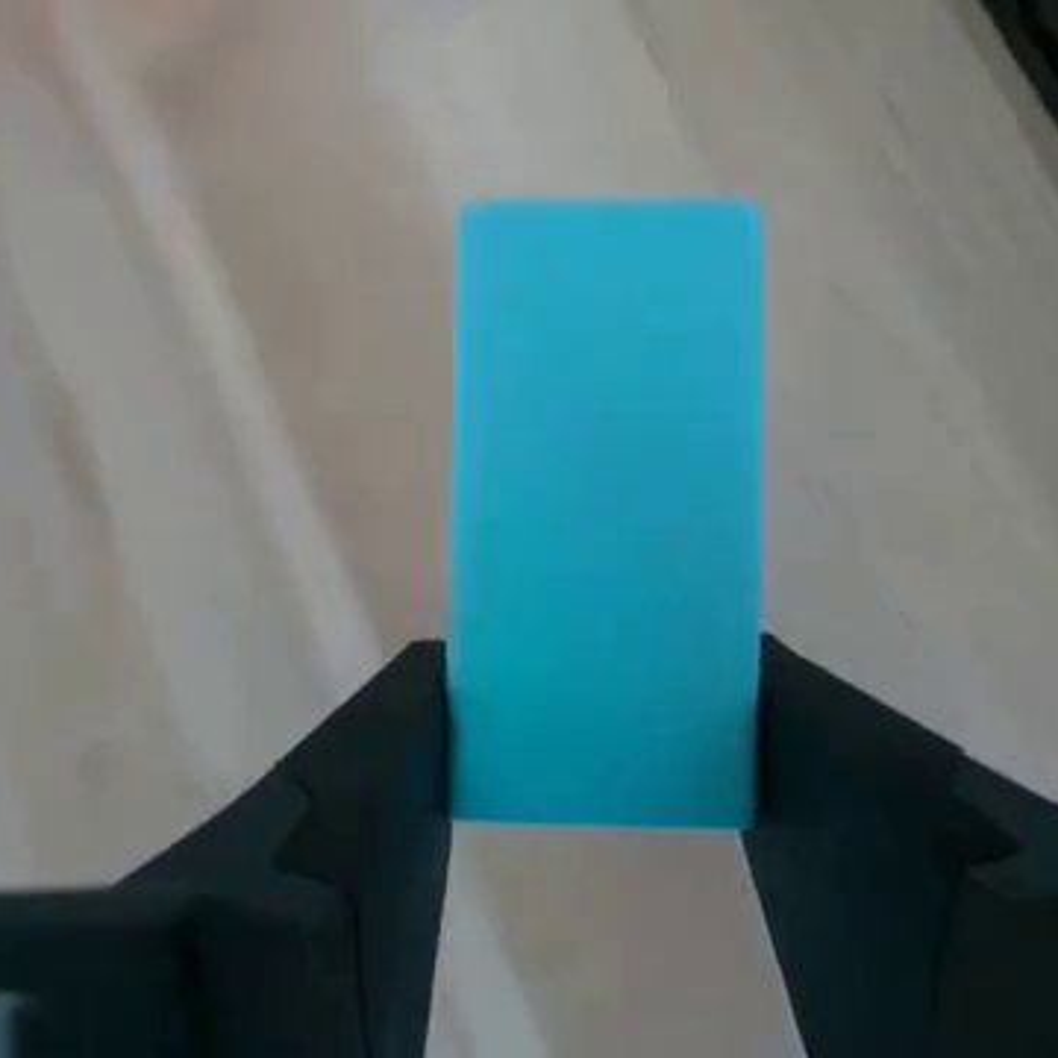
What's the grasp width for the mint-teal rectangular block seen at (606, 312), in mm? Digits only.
30
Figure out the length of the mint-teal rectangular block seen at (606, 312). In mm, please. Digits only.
62
